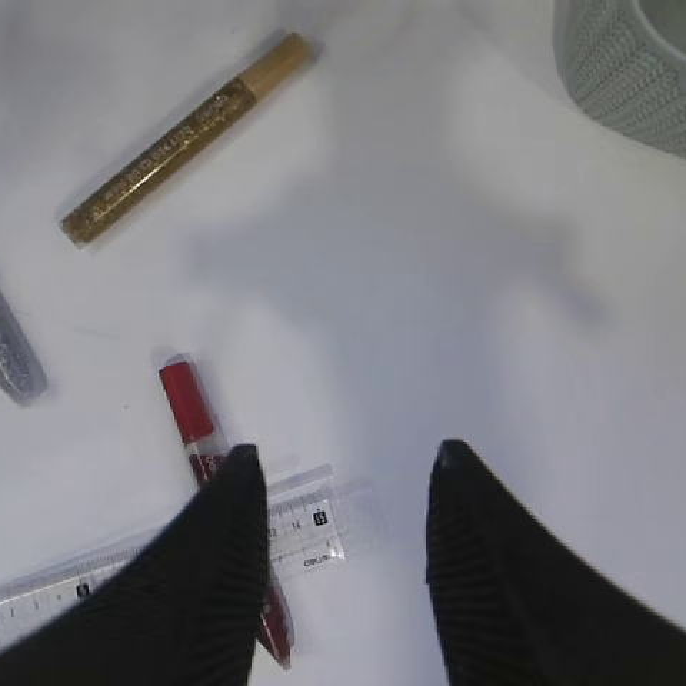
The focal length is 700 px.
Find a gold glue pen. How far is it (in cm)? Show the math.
Position in the image: (236, 99)
Edge pixels: (70, 236), (304, 42)
Apparent span = sqrt((304 - 70)**2 + (236 - 42)**2) = 304 px
Physical span ~ 13.0 cm
Distance from the camera = focal length * physical span / apparent span = 700 * 13.0 / 304 = 29.9 cm
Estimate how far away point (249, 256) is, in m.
0.307
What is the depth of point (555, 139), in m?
0.317
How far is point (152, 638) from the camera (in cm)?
6.7
